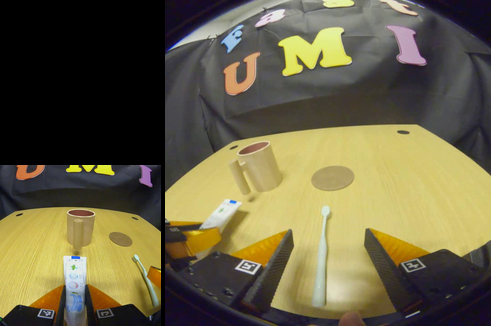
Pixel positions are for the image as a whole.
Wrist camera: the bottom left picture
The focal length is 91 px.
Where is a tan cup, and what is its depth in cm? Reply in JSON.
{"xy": [80, 228], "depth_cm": 17.9}
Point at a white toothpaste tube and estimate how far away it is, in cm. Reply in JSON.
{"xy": [74, 279], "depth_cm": 13.8}
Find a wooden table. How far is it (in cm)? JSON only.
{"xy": [14, 250], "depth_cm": 22.6}
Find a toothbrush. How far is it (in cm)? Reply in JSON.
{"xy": [148, 281], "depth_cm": 15.1}
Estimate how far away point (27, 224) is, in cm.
35.6
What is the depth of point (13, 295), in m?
0.129
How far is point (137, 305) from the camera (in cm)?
11.9
